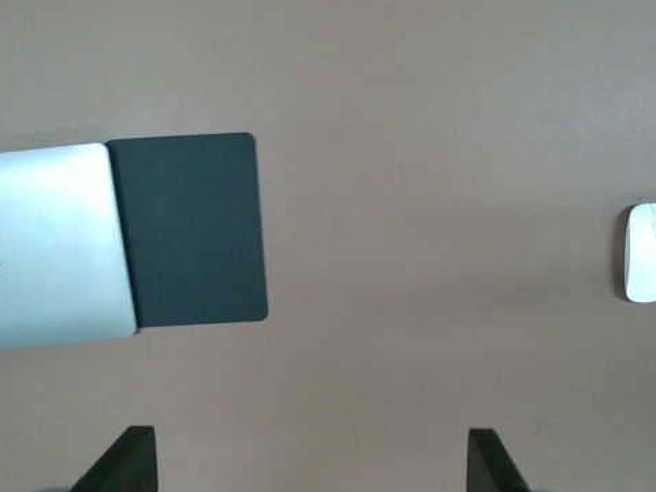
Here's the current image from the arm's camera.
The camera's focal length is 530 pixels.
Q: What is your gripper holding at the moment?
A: Nothing.
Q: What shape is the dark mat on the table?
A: The part that shows looks like a rectangle with rounded corners.
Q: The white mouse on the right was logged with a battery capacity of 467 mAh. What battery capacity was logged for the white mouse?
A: 467 mAh
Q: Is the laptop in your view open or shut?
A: It's shut.
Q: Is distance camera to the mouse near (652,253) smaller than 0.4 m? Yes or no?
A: No.
